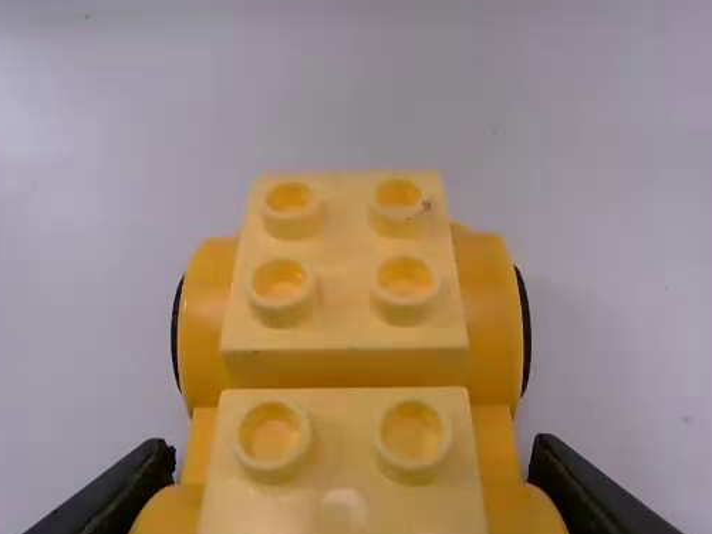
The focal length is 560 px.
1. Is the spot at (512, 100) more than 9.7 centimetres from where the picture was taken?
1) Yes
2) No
1
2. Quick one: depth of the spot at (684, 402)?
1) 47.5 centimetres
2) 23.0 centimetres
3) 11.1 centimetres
3
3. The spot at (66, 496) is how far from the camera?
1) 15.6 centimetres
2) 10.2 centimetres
2
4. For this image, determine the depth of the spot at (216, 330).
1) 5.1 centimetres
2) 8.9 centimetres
2
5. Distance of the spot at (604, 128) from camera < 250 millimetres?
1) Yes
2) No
1
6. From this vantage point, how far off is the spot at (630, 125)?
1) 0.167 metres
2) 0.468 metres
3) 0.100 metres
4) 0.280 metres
1
